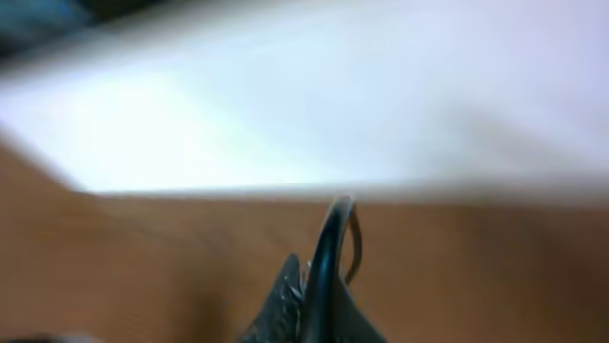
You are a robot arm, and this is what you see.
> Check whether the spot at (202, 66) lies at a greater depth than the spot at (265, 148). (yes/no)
No
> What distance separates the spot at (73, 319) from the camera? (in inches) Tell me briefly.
The spot at (73, 319) appears at a camera distance of 23.8 inches.
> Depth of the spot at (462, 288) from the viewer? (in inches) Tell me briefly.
The camera sees the spot at (462, 288) at a depth of 16.2 inches.
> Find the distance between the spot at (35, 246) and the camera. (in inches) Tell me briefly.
Measured from the camera, the spot at (35, 246) is 31.4 inches away.
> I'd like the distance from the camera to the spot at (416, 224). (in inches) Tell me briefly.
The distance from the camera to the spot at (416, 224) is 19.3 inches.
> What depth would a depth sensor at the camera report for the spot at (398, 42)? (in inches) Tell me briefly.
The spot at (398, 42) sits 14.4 inches from the camera.
